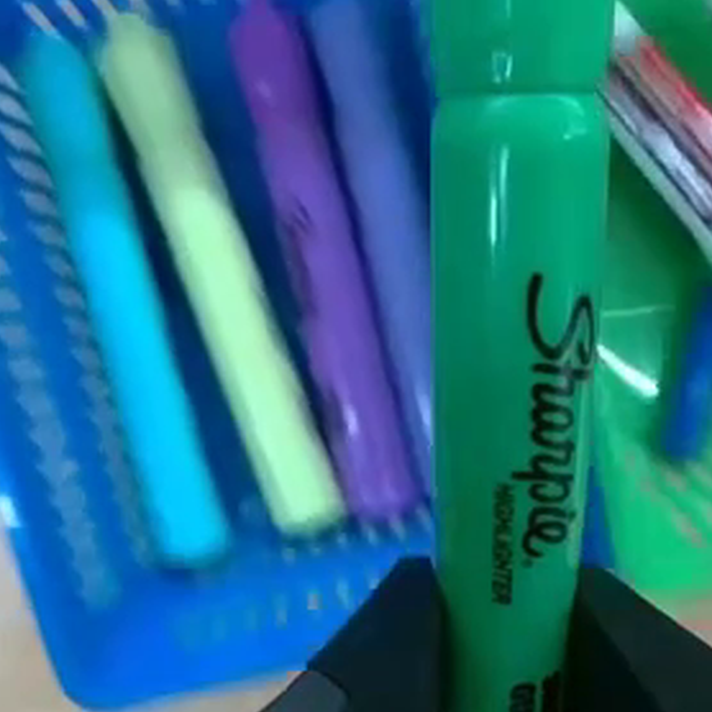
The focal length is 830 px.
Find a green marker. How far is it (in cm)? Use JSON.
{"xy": [518, 47], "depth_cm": 6.9}
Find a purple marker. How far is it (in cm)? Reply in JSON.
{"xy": [267, 47], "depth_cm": 18.0}
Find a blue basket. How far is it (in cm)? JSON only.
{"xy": [154, 633], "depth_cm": 17.9}
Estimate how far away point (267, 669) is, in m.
0.165
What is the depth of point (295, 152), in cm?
18.4
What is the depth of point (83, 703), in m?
0.160
